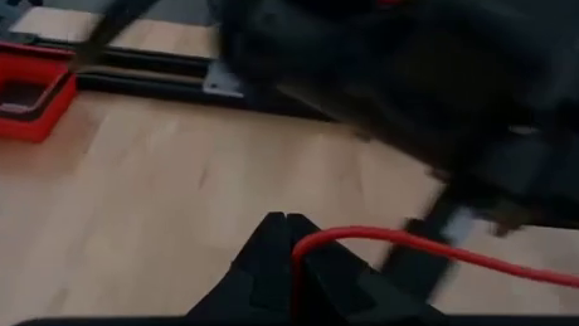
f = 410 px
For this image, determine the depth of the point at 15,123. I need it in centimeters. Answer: Maybe 39cm.
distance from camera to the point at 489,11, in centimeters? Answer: The depth is 12cm.
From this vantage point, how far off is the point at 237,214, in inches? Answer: Maybe 16in.
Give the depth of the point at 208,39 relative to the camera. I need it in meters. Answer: Its depth is about 0.59m.
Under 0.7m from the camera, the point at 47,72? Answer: yes
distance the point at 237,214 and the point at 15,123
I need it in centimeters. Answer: Around 24cm.
